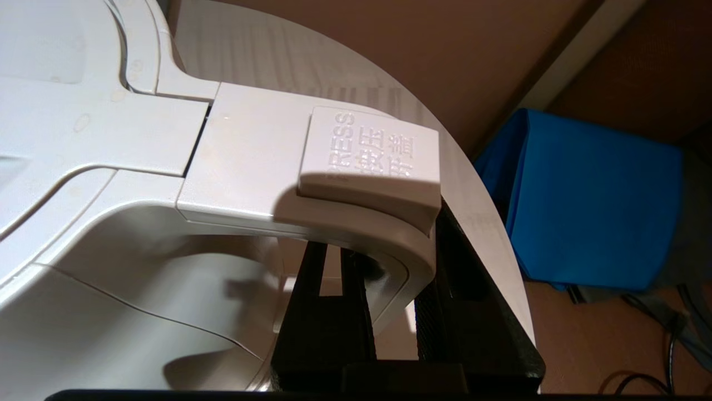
| the surface at (x=652, y=267)–the surface at (x=556, y=244) distance | 168 mm |
| spatial distance the surface at (x=524, y=177) to the surface at (x=660, y=58) | 210 mm |
| distance camera to the surface at (x=547, y=254) | 493 mm |
| the surface at (x=652, y=267) camera range | 524 mm |
| est. distance the surface at (x=684, y=362) to the surface at (x=547, y=254) | 269 mm |
| range offset the surface at (x=684, y=362) behind the surface at (x=670, y=72) | 74 mm |
| sensor-to-surface at (x=524, y=177) distance | 474 mm |
| the surface at (x=556, y=244) depth (from camera) | 493 mm |
